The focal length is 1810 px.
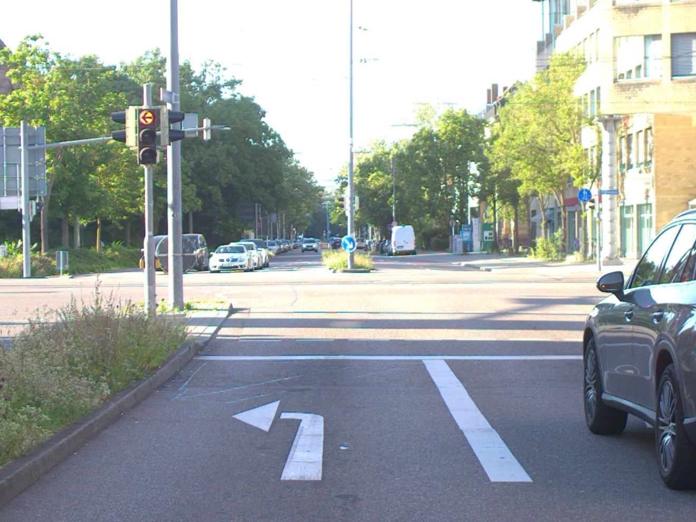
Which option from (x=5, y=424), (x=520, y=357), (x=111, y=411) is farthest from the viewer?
(x=520, y=357)

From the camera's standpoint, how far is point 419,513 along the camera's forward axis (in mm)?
9724

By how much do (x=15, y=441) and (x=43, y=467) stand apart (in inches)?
22.0

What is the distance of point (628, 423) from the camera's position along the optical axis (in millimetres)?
13085

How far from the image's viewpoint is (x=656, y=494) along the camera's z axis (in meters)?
10.5

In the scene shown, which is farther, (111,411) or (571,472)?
(111,411)

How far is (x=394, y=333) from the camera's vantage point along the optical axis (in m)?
24.9

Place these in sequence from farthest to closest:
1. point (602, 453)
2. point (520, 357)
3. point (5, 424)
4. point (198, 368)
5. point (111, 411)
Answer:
point (520, 357)
point (198, 368)
point (111, 411)
point (602, 453)
point (5, 424)

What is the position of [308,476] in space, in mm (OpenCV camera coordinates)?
(-237, 1307, 11053)

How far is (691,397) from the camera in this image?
10300 millimetres

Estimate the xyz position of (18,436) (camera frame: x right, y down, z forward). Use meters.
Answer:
(-2.01, 1.06, 10.99)

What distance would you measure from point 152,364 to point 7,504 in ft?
25.5

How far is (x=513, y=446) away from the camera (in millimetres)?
12779

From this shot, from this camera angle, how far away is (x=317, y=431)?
44.5 ft

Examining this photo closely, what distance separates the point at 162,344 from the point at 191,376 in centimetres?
100

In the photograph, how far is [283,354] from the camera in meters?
21.4

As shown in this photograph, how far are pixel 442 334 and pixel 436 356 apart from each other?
10.5 feet

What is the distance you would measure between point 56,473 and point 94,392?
218 centimetres

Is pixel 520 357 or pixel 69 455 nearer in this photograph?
pixel 69 455

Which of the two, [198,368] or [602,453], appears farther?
[198,368]

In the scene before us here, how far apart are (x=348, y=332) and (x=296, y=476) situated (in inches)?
552

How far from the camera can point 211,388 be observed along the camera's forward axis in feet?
55.7

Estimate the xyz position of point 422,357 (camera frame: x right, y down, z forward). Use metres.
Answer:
(0.86, 1.10, 20.84)
